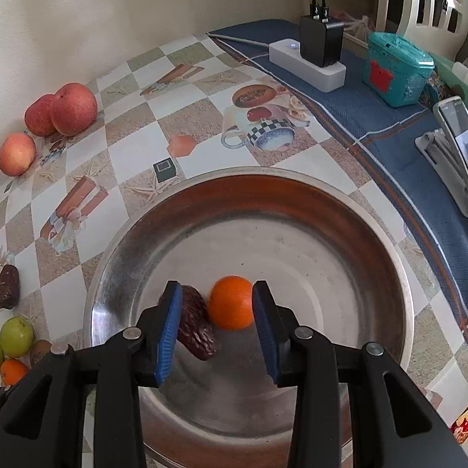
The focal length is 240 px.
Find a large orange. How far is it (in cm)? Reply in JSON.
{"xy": [230, 309], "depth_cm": 13.6}
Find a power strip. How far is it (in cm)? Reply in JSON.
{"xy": [326, 79], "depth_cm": 23.2}
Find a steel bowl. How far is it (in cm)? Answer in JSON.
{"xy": [283, 227], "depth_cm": 18.3}
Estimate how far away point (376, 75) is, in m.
0.214
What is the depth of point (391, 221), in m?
0.166
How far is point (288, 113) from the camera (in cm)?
22.6
